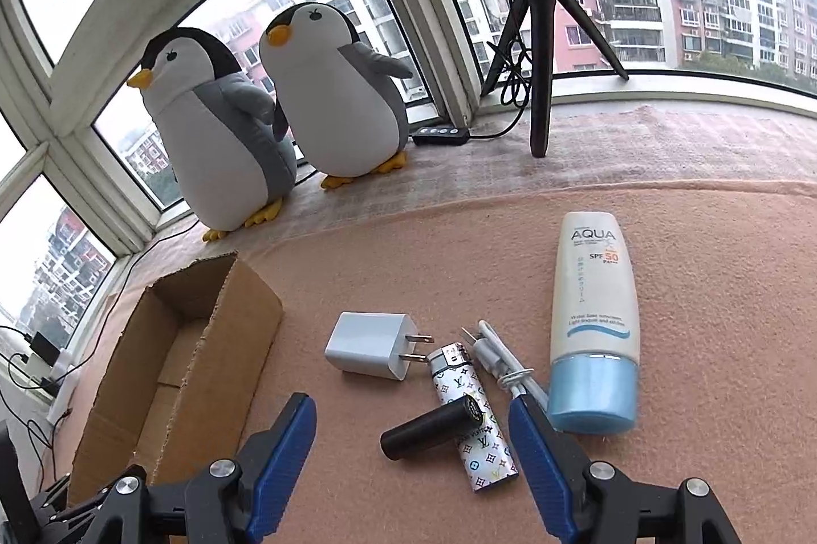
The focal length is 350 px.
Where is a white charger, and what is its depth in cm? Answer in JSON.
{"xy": [373, 345], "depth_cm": 19.8}
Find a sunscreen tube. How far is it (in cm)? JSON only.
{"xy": [595, 317], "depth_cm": 15.1}
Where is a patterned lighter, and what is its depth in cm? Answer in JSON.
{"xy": [475, 436], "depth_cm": 15.8}
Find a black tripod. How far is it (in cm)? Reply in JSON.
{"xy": [541, 43], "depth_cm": 22.3}
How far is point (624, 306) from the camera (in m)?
0.151
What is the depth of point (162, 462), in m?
0.147
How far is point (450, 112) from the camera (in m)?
0.358
